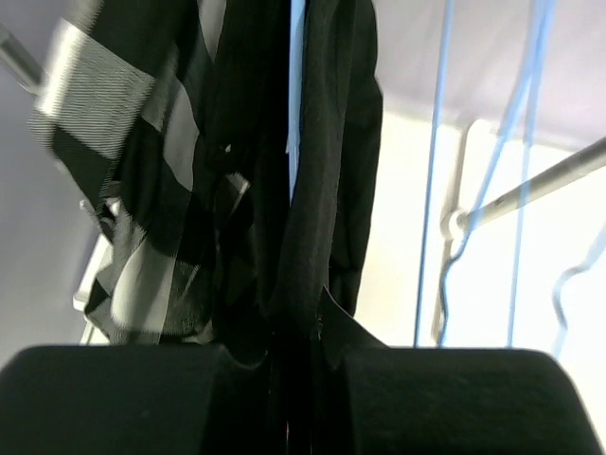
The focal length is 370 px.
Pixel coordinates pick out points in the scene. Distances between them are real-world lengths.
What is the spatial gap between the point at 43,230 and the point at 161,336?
0.31 metres

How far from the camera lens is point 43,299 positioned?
16.89 inches

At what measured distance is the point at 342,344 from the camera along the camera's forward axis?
0.249ft

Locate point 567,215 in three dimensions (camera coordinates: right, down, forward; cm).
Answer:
(44.0, -2.6, 61.1)

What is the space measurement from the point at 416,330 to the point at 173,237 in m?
0.43

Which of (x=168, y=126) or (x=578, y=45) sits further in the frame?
(x=578, y=45)

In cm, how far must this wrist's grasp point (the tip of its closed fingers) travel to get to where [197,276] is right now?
8.6

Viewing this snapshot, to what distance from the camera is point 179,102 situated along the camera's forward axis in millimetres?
178

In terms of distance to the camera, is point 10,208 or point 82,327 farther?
point 82,327

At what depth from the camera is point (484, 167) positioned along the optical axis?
61.9 centimetres

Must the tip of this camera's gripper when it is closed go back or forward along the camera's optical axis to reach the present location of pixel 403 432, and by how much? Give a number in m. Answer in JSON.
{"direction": "back", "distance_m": 0.115}

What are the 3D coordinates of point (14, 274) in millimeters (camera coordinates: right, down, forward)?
(-298, 45, 375)

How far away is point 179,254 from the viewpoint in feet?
0.66

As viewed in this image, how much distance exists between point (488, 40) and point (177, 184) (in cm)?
47.7

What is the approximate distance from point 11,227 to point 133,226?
0.28m

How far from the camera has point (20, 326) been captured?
1.316 feet

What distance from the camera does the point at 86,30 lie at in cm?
14.0

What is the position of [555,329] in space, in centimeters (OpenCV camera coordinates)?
(38.4, 15.1, 55.9)

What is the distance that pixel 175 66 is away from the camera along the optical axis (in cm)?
16.4

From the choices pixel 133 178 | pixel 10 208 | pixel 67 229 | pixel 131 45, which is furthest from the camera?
pixel 67 229

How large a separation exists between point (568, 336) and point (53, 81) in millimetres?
687

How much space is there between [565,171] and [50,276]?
1.859 ft

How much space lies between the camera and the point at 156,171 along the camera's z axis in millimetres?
166

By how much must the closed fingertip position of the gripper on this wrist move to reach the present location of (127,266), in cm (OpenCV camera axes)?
(-7.9, -0.3, 1.9)

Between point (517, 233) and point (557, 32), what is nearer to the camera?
point (557, 32)

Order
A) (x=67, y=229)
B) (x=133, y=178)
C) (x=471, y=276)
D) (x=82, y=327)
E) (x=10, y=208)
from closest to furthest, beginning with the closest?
(x=133, y=178)
(x=10, y=208)
(x=67, y=229)
(x=82, y=327)
(x=471, y=276)

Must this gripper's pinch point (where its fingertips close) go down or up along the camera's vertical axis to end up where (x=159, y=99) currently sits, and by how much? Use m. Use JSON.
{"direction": "up", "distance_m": 0.076}
